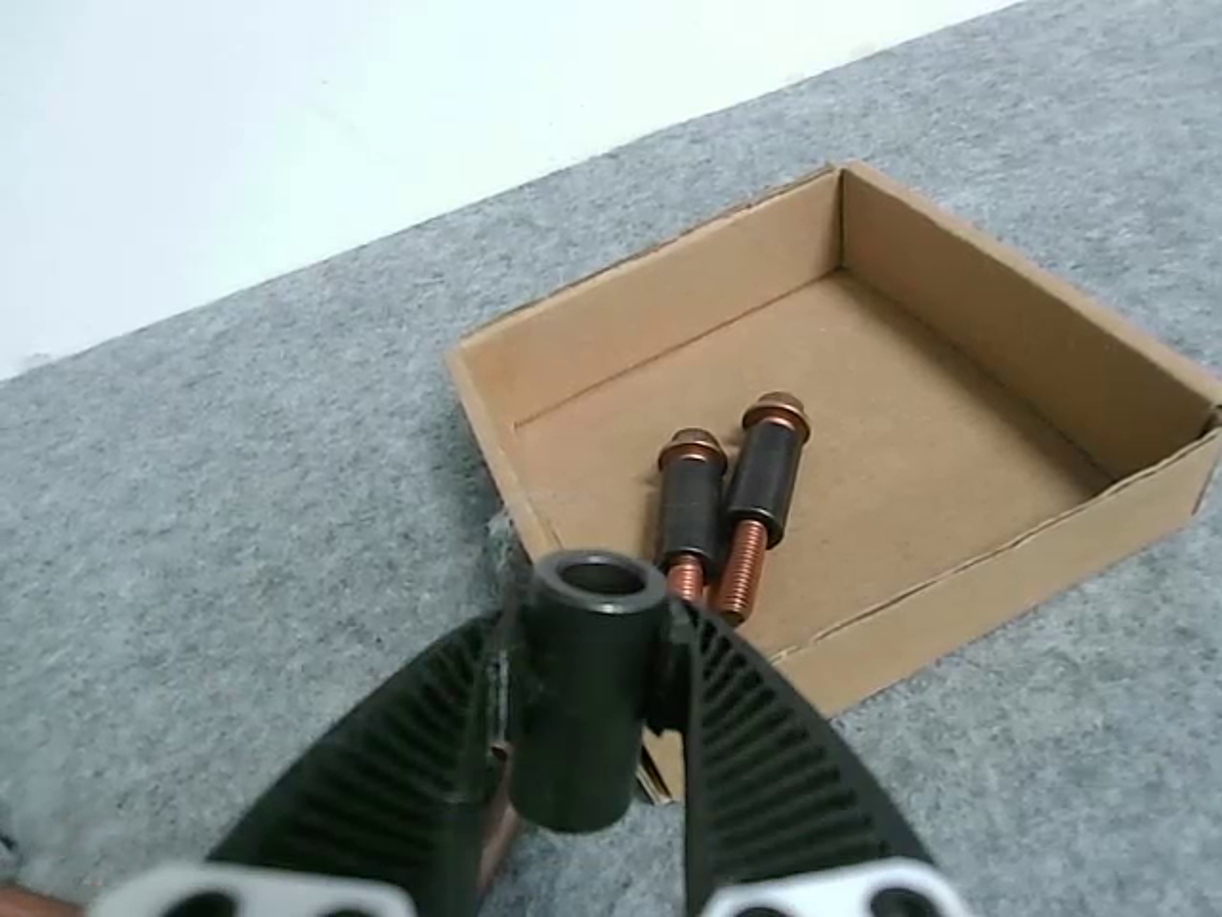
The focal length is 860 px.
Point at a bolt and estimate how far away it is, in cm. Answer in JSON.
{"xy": [774, 421], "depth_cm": 25.6}
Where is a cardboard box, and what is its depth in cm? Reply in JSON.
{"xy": [1007, 440], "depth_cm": 24.6}
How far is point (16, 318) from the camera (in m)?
0.413
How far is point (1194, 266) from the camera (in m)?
0.281
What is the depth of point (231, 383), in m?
0.374
